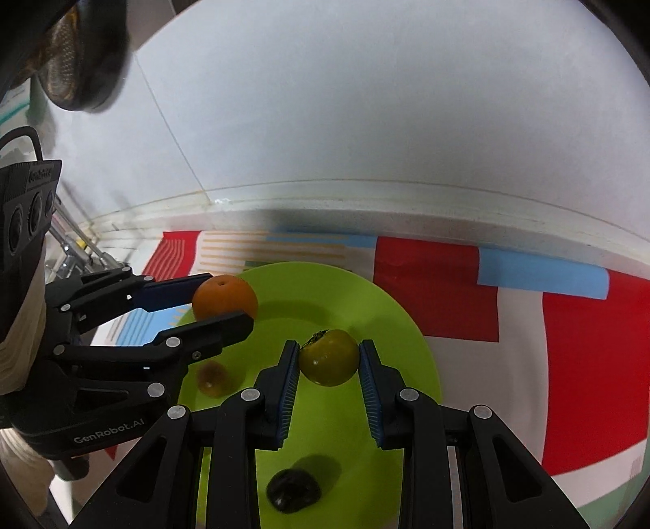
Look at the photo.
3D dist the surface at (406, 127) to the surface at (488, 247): 4.5 inches
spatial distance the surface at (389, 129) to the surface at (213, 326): 6.3 inches
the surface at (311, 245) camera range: 8.5 inches
